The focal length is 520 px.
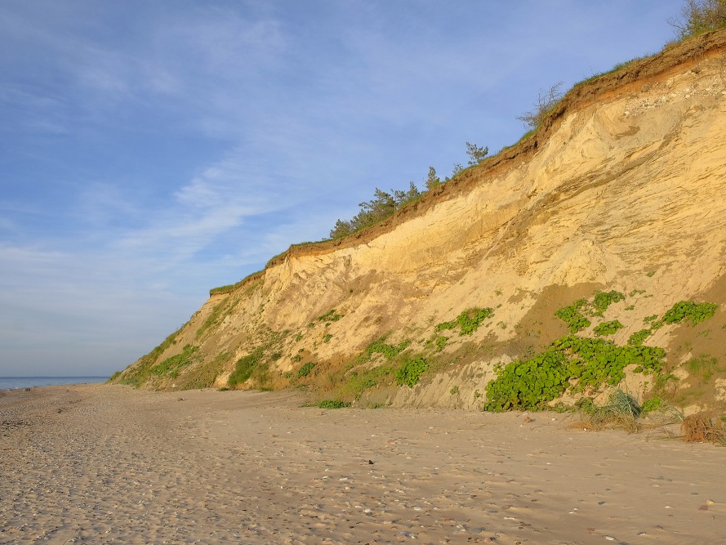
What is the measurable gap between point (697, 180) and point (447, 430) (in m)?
9.51

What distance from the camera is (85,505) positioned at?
20.6 ft

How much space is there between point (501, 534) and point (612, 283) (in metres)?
10.7

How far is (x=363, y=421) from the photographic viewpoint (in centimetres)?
1209

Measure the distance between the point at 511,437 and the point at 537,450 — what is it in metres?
1.15

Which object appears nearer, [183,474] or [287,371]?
[183,474]

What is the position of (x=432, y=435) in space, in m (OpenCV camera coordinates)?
(1.30, 3.04, 9.65)

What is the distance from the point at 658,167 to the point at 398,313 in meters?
10.4

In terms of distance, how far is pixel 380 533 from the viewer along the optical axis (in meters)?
4.72

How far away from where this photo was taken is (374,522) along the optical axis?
198 inches

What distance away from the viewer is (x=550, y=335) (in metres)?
13.3

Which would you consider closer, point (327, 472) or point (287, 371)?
point (327, 472)

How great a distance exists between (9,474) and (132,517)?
14.2ft

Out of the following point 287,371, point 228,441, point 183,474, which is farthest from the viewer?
point 287,371

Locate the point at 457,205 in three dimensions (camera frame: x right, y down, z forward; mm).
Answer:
(3865, -2727, 21005)

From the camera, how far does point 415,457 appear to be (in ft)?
25.6

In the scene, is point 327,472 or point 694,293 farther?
point 694,293

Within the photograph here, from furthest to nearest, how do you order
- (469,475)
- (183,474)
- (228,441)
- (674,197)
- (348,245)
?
(348,245) → (674,197) → (228,441) → (183,474) → (469,475)

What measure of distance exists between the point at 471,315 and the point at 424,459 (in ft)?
29.9

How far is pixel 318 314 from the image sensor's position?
2514 centimetres

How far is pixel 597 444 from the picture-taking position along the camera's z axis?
7866mm

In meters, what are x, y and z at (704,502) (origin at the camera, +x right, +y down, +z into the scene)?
(3.14, 2.11, 4.68)

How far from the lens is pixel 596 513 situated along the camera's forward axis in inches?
189
